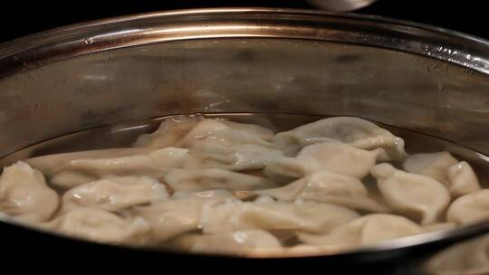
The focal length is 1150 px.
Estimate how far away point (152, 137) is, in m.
0.66
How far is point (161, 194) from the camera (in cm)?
58.5
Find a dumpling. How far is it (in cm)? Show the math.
Pixel: (273, 216)
Edge pixels: (202, 216), (358, 216)
Apparent span = 358 - 202 = 156 px
Physical span ~ 7.5 cm
Distance = focal length * physical span / apparent span = 1150 * 7.5 / 156 = 55.3 cm
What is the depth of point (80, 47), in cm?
66.2
